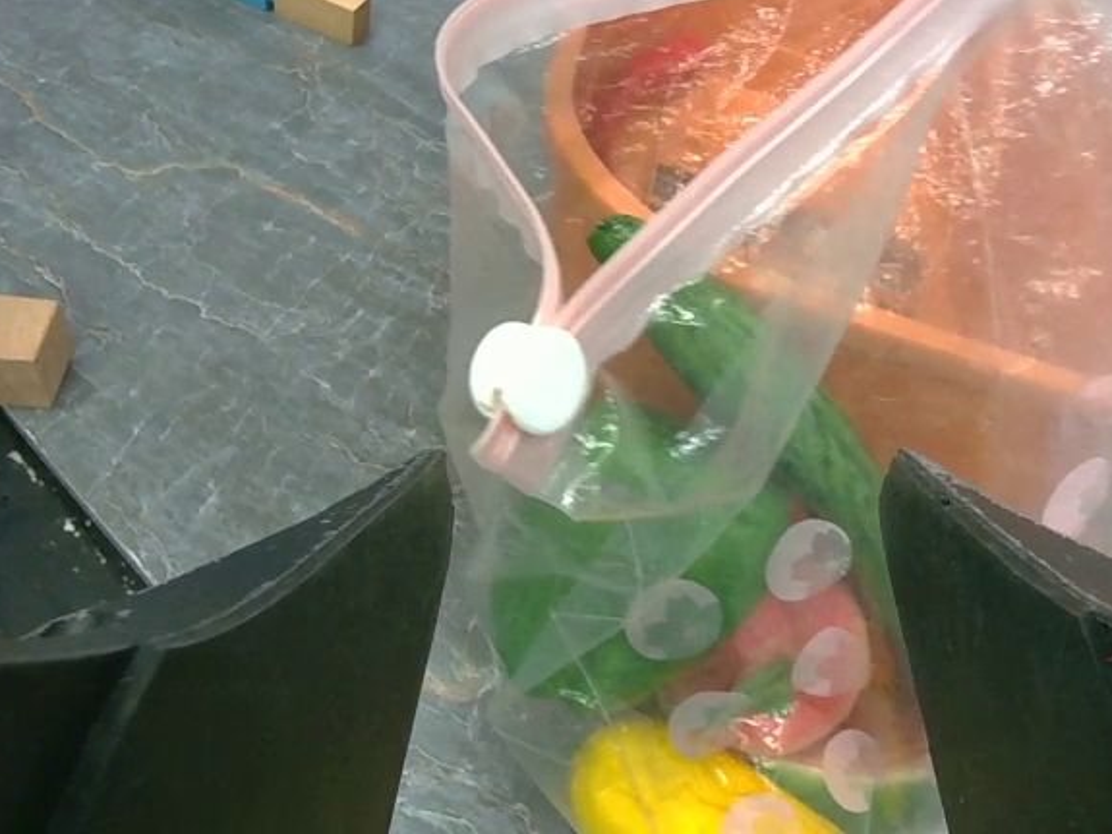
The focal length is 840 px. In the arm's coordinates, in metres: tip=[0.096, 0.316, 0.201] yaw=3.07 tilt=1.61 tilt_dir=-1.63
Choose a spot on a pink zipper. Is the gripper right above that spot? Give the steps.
Pink zipper: at (768, 159)
Spot straight below the gripper: (495, 774)
Gap right in the picture ≈ 0.000 m
Gap up in the picture ≈ 0.024 m
Picture right, in the arm's axes = (cos(yaw), sin(yaw)) = (cos(3.07), sin(3.07)) = (-0.997, 0.072)
Picture up, in the arm's axes = (-sin(yaw), cos(yaw)) = (-0.072, -0.997)
Move = gap right · picture right + gap up · picture up = 0.000 · (-0.997, 0.072) + 0.024 · (-0.072, -0.997) = (-0.002, -0.024) m
New position = tip + move = (0.096, 0.316) + (-0.002, -0.024) = (0.094, 0.292) m
Distance to move = √((-0.002)² + (-0.024)²) = 0.024 m
Lined up (within 0.02 m)? 0.024 ≥ 0.02, so no
